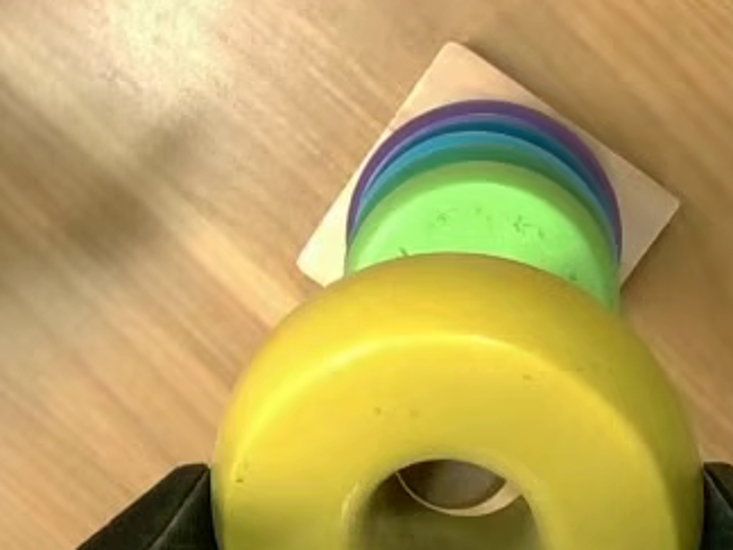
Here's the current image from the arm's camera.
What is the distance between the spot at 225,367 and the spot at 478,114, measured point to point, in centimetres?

13.2

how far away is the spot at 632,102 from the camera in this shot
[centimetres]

26.5

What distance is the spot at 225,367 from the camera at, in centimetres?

30.3

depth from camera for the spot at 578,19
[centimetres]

26.2

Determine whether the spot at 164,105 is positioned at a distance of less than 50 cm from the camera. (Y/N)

Y

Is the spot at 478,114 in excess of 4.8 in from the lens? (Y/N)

Y

